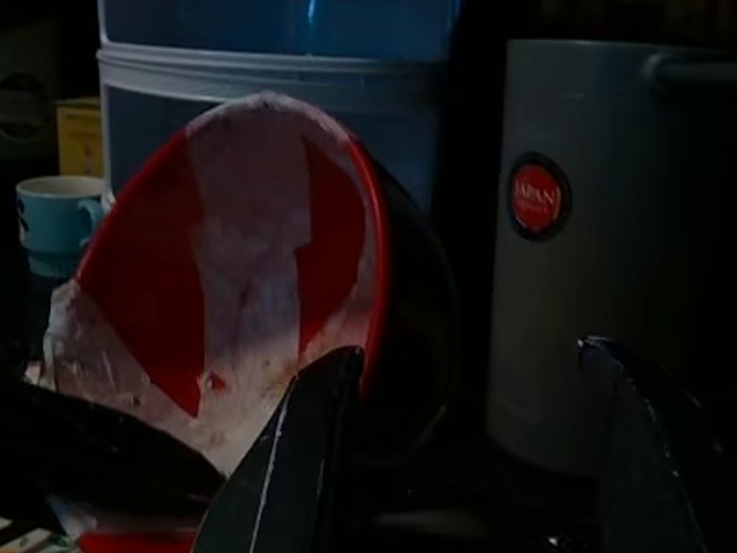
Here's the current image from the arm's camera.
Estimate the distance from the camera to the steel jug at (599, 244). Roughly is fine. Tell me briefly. Somewhere near 15 in.
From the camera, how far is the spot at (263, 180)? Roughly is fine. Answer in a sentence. The camera is 10 in from the spot at (263, 180).
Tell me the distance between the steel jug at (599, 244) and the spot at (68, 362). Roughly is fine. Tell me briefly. 10 in
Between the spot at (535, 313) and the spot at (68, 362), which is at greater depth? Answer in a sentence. It would be the spot at (535, 313).
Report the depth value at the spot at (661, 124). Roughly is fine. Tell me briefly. Roughly 14 in.
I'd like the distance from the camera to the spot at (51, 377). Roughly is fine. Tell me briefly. Somewhere near 10 in.
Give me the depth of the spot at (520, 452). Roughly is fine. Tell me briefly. Depth: 17 in.
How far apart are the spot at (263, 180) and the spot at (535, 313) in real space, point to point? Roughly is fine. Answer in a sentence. That's roughly 9 in.
